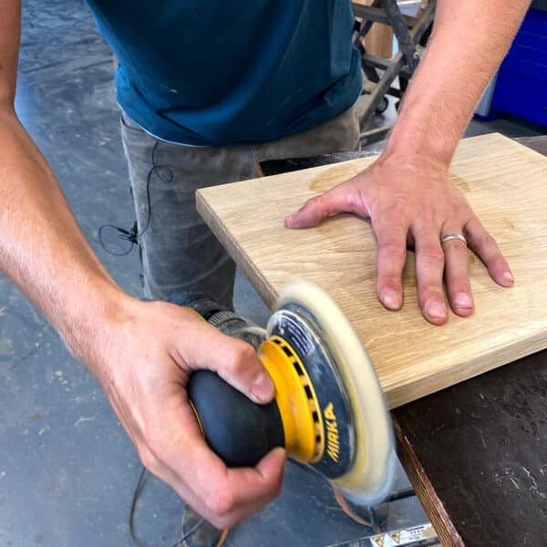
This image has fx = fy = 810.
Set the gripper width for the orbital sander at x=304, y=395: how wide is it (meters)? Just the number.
0.125

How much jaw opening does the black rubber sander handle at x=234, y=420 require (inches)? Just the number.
2.9

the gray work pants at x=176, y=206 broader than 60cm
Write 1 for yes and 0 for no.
0

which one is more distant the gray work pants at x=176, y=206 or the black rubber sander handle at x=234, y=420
gray work pants

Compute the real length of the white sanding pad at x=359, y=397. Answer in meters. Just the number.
0.151

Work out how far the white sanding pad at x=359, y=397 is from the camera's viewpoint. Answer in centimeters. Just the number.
54.0

